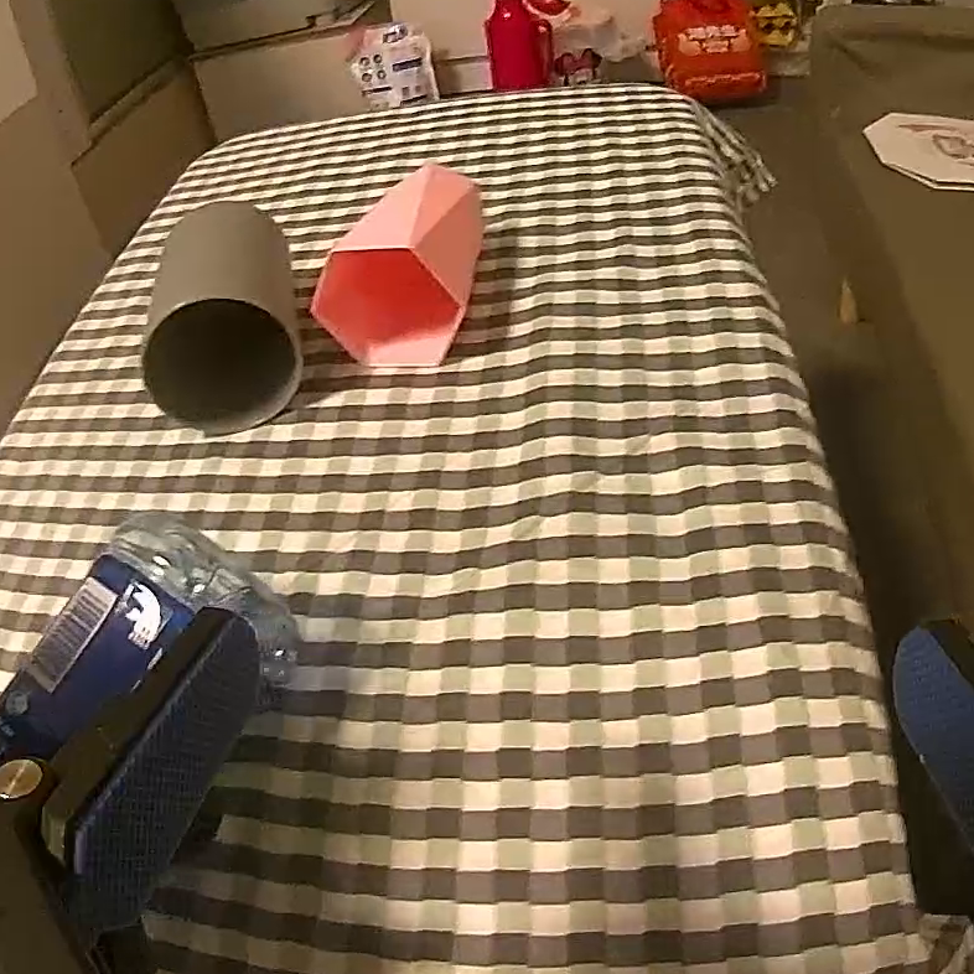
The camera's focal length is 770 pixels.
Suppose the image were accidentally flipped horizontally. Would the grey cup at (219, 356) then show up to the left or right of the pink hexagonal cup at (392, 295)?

Right.

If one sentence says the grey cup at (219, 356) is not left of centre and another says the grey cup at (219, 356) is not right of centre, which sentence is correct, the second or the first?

The second.

